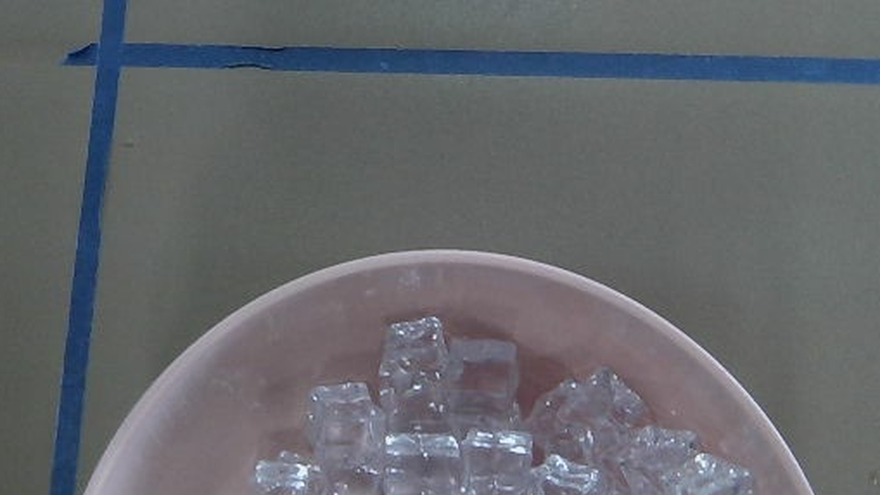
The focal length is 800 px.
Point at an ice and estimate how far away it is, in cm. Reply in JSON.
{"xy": [495, 456], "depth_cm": 25.9}
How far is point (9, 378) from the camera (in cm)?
31.7
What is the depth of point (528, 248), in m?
0.31
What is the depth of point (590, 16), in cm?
32.5
